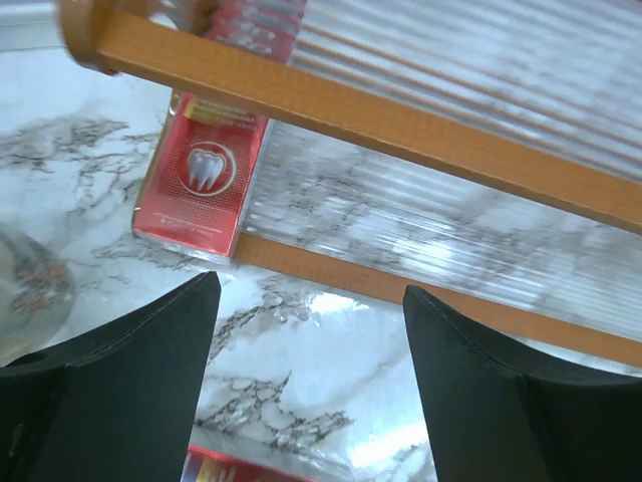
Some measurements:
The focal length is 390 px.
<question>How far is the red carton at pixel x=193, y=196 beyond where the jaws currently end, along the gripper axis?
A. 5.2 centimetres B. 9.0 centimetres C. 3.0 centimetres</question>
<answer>B</answer>
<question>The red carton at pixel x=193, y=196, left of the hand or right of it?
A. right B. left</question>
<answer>B</answer>
